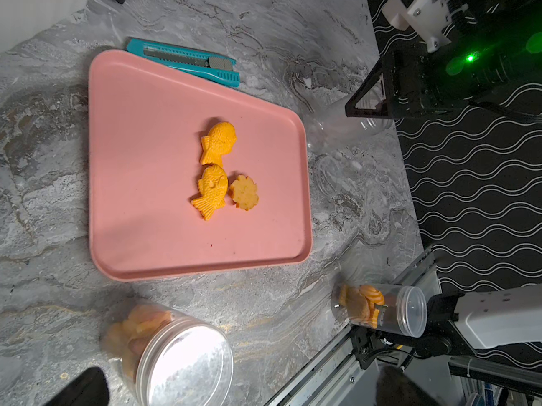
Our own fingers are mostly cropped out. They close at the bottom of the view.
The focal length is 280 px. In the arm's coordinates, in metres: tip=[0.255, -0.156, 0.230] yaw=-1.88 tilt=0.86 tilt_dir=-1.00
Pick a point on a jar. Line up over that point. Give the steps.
Jar: at (171, 356)
Where the gripper would land: (108, 315)
Offset right in the image ≈ 0.011 m
Offset up in the image ≈ -0.010 m
Image right, in the arm's axes = (cos(yaw), sin(yaw)) = (cos(-1.88), sin(-1.88)) = (-0.304, -0.953)
Image up, in the arm's axes = (-sin(yaw), cos(yaw)) = (0.953, -0.304)
Move = offset right × image right + offset up × image up = 0.011 × (-0.304, -0.953) + (-0.010) × (0.953, -0.304) = (-0.013, -0.007) m
New position = tip + move = (0.255, -0.156) + (-0.013, -0.007) = (0.242, -0.163) m
Length of the move = √((-0.013)² + (-0.007)²) = 0.015 m
Already lined up (within 0.02 m)? 0.015 < 0.02, so yes
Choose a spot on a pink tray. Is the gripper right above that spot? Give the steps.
Pink tray: at (154, 107)
Where the gripper would land: (108, 315)
Offset right in the image ≈ 0.031 m
Offset up in the image ≈ 0.207 m
Image right, in the arm's axes = (cos(yaw), sin(yaw)) = (cos(-1.88), sin(-1.88)) = (-0.304, -0.953)
Image up, in the arm's axes = (-sin(yaw), cos(yaw)) = (0.953, -0.304)
Move = offset right × image right + offset up × image up = 0.031 × (-0.304, -0.953) + 0.207 × (0.953, -0.304) = (0.188, -0.092) m
New position = tip + move = (0.255, -0.156) + (0.188, -0.092) = (0.443, -0.248) m
Length of the move = √(0.188² + (-0.092)²) = 0.209 m
Lined up (within 0.02 m)? 0.209 ≥ 0.02, so no
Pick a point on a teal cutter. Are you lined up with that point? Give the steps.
Teal cutter: at (201, 64)
Where the gripper would land: (108, 315)
Offset right in the image ≈ 0.085 m
Offset up in the image ≈ 0.277 m
Image right, in the arm's axes = (cos(yaw), sin(yaw)) = (cos(-1.88), sin(-1.88)) = (-0.304, -0.953)
Image up, in the arm's axes = (-sin(yaw), cos(yaw)) = (0.953, -0.304)
Move = offset right × image right + offset up × image up = 0.085 × (-0.304, -0.953) + 0.277 × (0.953, -0.304) = (0.238, -0.165) m
New position = tip + move = (0.255, -0.156) + (0.238, -0.165) = (0.493, -0.321) m
Length of the move = √(0.238² + (-0.165)²) = 0.290 m
Lined up (within 0.02 m)? 0.290 ≥ 0.02, so no
